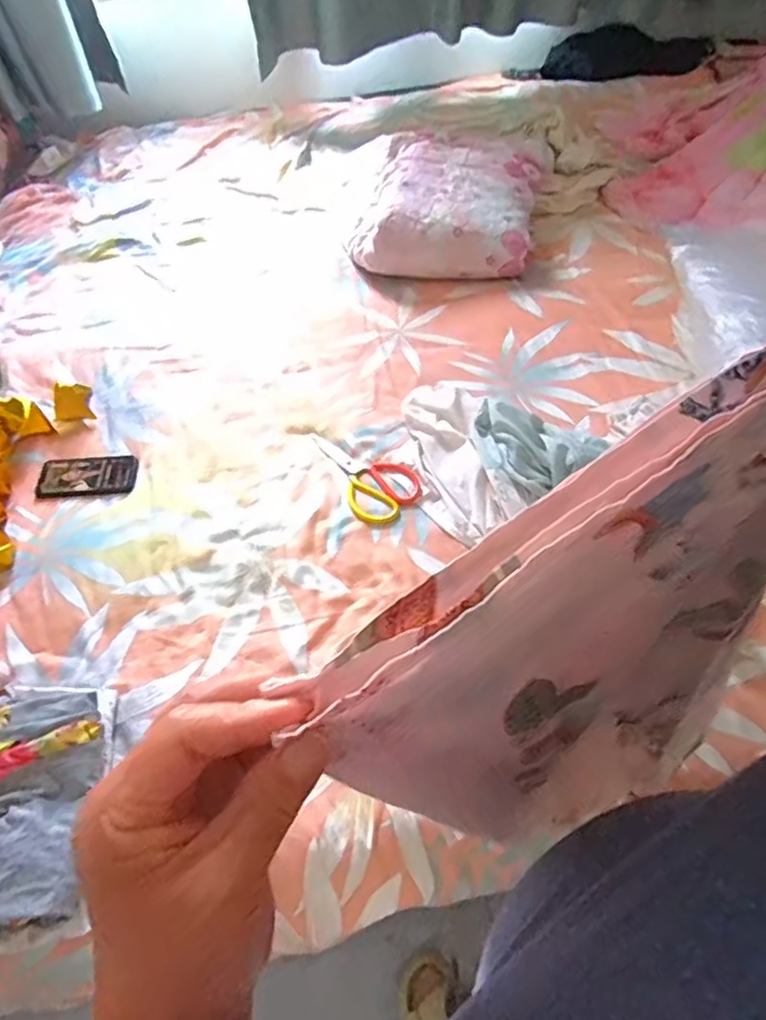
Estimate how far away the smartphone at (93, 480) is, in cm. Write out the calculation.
Edge pixels: (37, 481), (137, 475)
Real span across the view: about 16.3 cm
Span in the image = sqrt((137 - 37)^2 + (481 - 475)^2) = 100 px
Focal length: about 630 px
Depth = focal length * real span / span in the image = 630 * 16.3 / 100 = 102.7 cm
